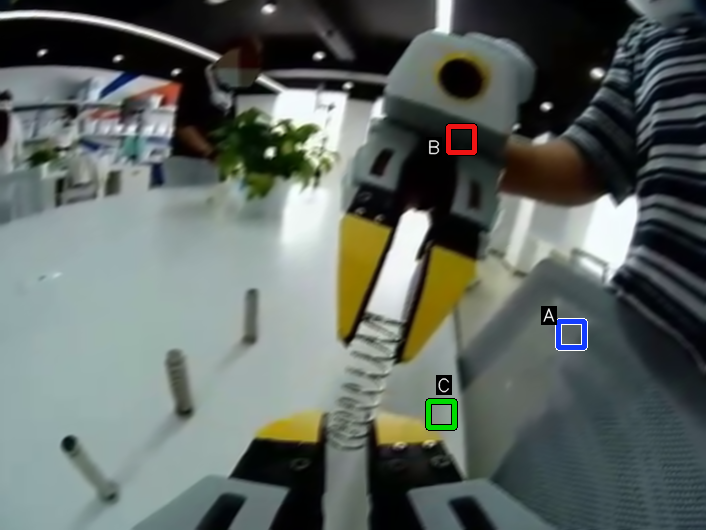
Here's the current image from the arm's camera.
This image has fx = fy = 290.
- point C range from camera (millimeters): 228
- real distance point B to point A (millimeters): 220
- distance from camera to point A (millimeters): 219
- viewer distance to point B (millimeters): 151
